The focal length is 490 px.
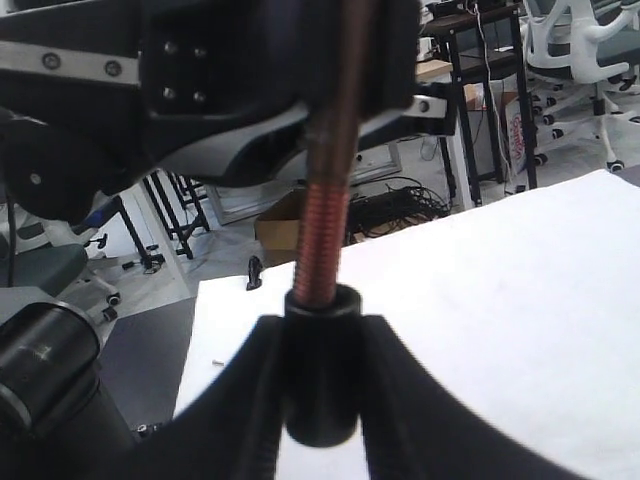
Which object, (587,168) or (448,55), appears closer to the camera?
(448,55)

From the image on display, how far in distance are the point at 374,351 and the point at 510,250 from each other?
52.6cm

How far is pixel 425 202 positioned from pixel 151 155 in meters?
1.868

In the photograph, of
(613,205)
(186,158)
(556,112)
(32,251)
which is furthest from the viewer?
(556,112)

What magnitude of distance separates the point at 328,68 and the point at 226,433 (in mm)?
58

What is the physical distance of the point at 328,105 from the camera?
0.277 ft

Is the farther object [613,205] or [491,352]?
[613,205]

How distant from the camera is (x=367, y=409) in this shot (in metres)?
0.103

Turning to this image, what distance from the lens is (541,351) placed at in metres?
0.427

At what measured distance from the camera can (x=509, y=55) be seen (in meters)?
1.823

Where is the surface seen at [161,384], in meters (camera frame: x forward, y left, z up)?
(0.533, 0.172, -0.181)

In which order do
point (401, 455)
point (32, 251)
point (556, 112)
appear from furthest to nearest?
point (556, 112) → point (32, 251) → point (401, 455)

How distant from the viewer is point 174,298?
2157 mm

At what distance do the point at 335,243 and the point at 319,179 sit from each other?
0.014m

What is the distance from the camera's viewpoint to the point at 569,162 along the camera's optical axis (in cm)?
225.6

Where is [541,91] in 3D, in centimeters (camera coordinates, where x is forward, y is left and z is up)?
(274.5, -122.8, 70.2)

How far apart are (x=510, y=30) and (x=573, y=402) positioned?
66.80 inches

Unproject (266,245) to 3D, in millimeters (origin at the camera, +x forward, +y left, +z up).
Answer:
(2069, 230, -118)

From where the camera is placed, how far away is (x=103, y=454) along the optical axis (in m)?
0.389

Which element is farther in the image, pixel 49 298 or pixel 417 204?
pixel 417 204

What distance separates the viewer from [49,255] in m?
2.017

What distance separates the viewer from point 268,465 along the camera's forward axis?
0.092 metres

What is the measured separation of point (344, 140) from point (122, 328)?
662 millimetres
